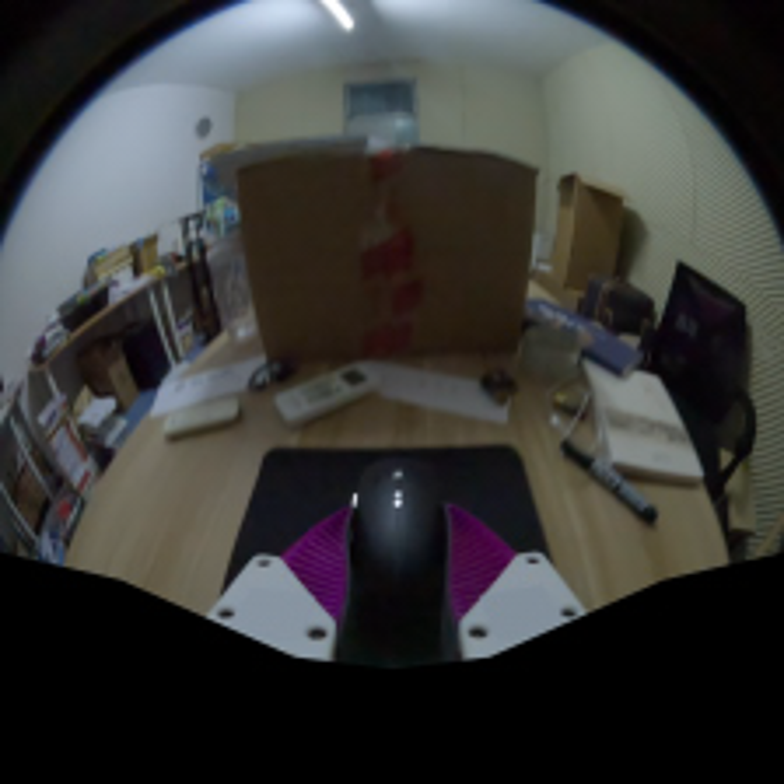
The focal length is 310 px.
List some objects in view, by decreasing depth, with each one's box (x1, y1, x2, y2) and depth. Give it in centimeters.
cardboard box: [550, 175, 623, 290]; 137.0 cm
white paper sheet: [150, 357, 266, 416]; 42.9 cm
white paper sheet: [368, 360, 508, 424]; 38.4 cm
white remote control: [276, 364, 378, 427]; 37.4 cm
cardboard box: [238, 147, 536, 360]; 36.9 cm
black mouse pad: [224, 448, 550, 588]; 26.4 cm
black marker pen: [560, 441, 658, 525]; 25.7 cm

